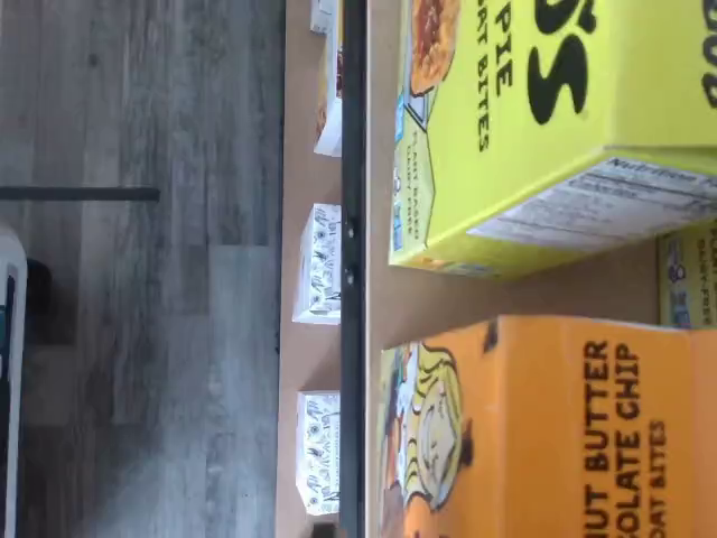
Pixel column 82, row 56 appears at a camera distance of 98.2 centimeters.
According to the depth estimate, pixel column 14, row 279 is 65.8 centimeters from the camera.
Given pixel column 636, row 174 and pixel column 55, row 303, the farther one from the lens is pixel column 55, row 303.
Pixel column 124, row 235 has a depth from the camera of 95.3 centimeters.
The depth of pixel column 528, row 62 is 15.8 centimeters.
